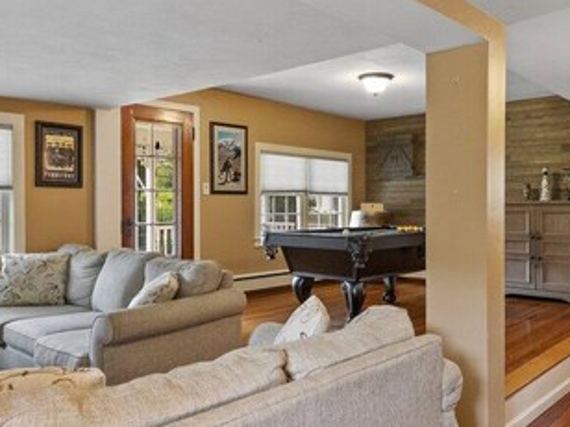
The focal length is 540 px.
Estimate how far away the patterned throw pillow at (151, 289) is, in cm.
325.0
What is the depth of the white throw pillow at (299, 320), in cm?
220.4
